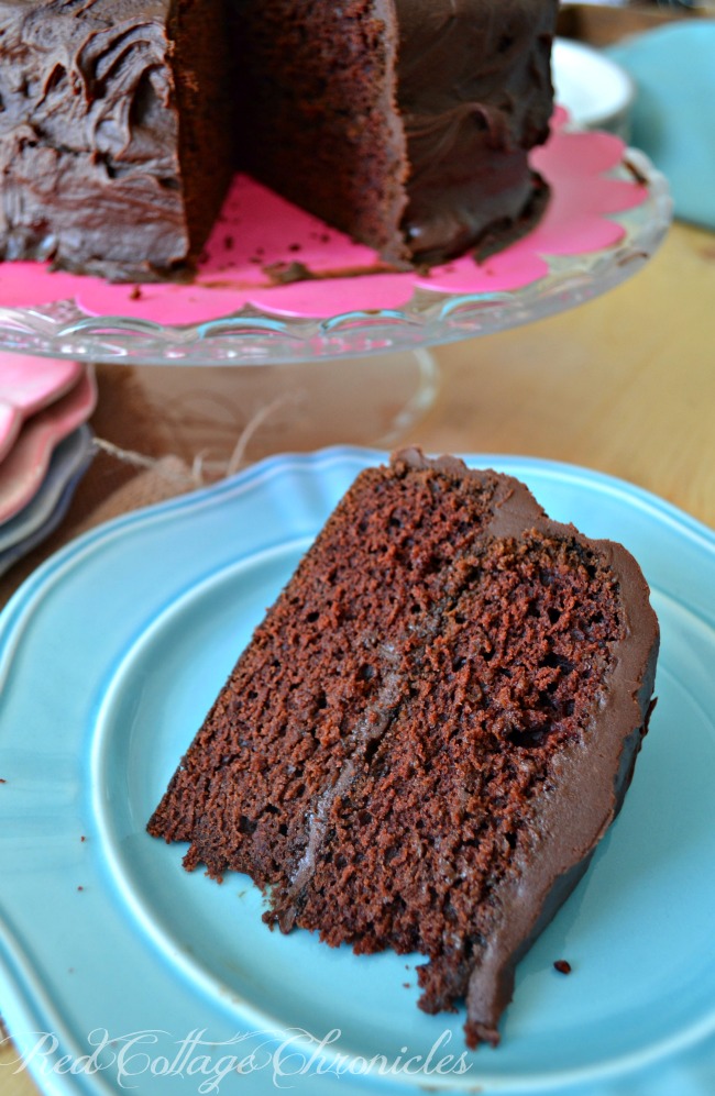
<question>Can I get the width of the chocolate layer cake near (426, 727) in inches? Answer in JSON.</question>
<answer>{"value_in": 3.6}</answer>
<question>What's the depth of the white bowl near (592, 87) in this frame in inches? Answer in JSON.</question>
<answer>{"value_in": 23.1}</answer>
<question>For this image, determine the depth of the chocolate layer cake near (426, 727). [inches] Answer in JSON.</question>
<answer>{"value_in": 11.9}</answer>
